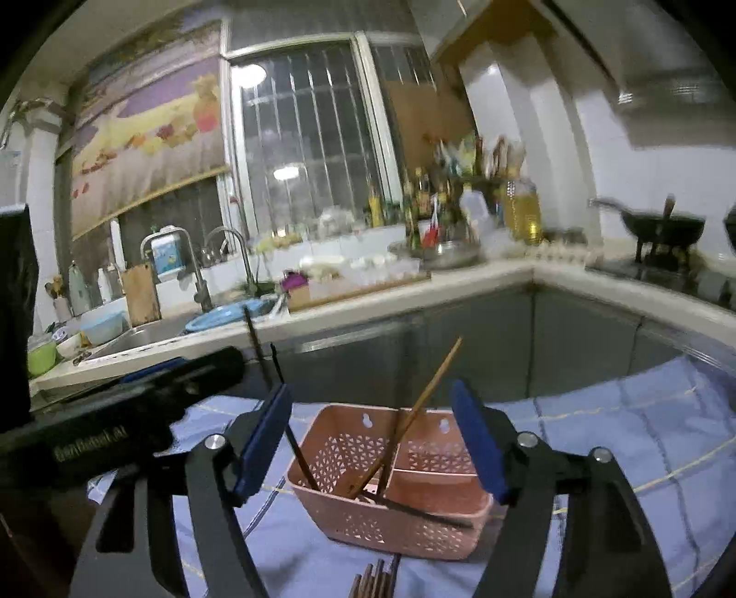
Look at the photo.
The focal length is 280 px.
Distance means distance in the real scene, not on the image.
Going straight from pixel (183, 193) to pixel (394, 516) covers 141.8 cm.
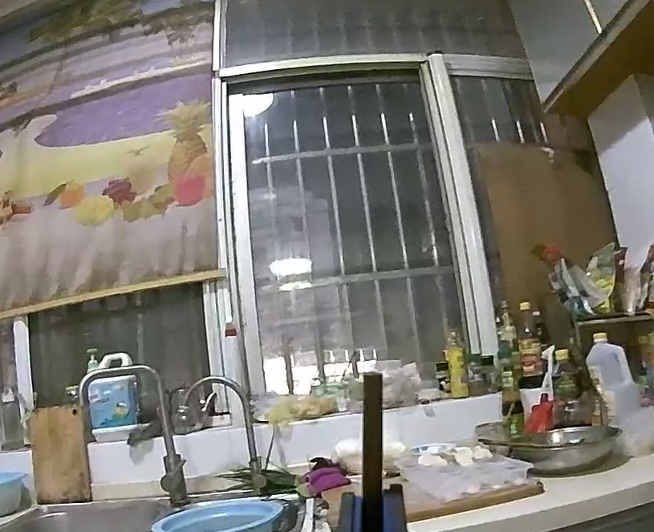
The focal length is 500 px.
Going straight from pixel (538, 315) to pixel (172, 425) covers 103.1 cm.
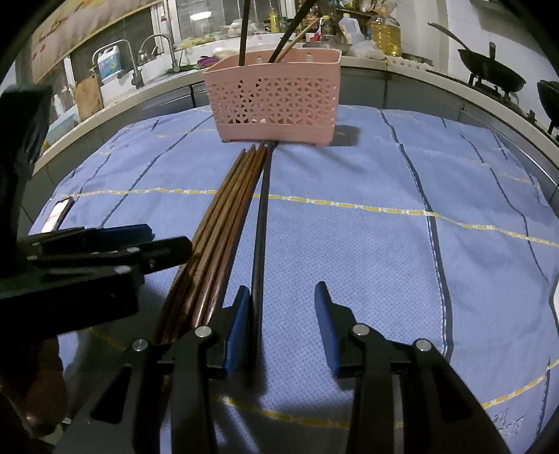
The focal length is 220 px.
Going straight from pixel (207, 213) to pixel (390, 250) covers 14.6 cm.
